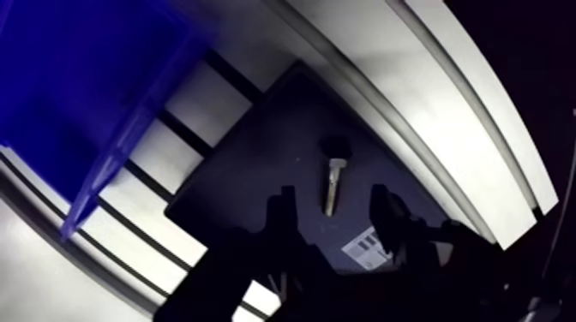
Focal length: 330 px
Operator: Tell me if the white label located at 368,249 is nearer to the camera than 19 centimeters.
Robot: No.
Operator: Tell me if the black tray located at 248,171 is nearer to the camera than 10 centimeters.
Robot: No.
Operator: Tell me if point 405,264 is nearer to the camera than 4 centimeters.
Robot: No.
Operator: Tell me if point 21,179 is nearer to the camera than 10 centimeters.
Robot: No.
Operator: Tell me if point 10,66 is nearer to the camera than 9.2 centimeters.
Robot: No.
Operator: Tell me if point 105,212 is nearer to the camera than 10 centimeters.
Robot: No.
